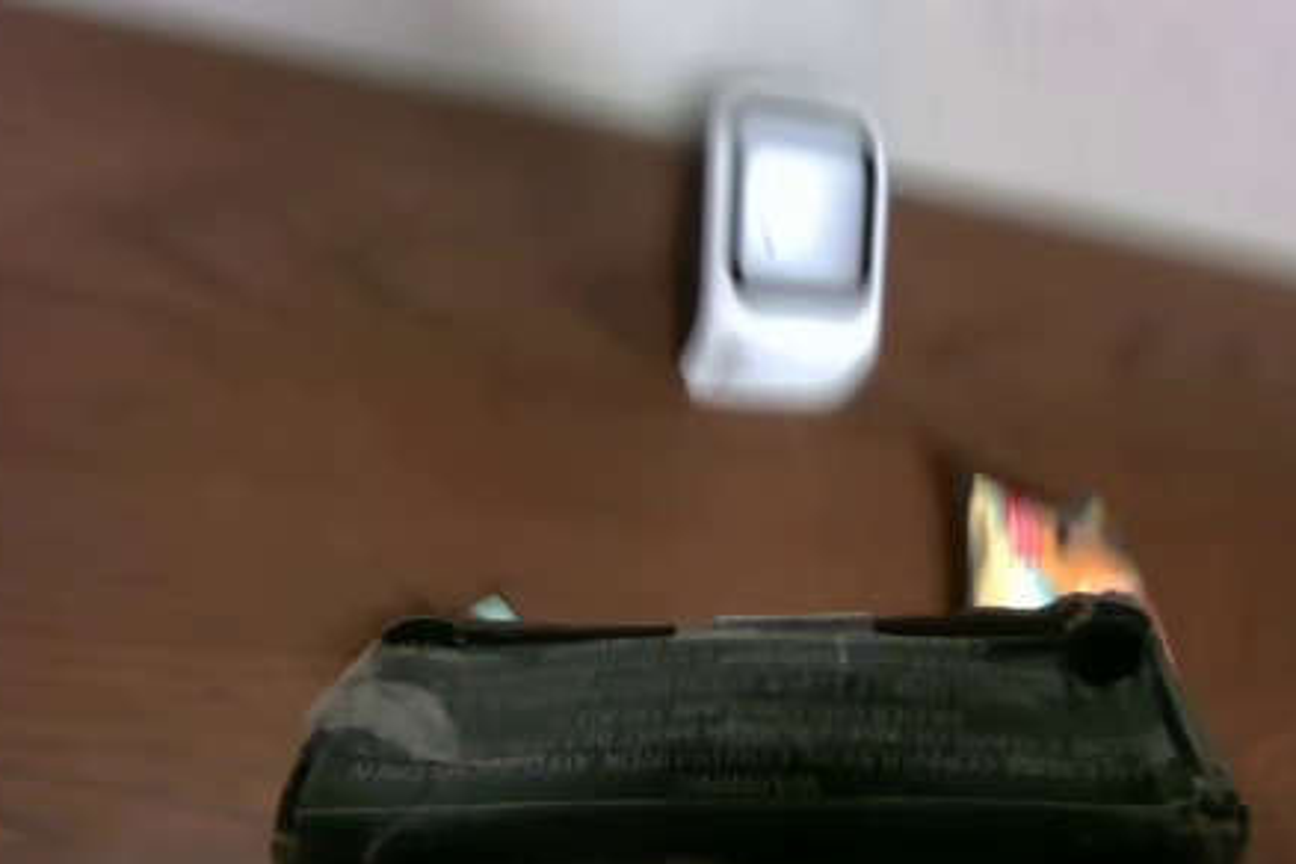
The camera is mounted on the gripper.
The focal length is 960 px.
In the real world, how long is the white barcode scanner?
Somewhere around 147 millimeters.
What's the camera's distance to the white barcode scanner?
440 millimeters.
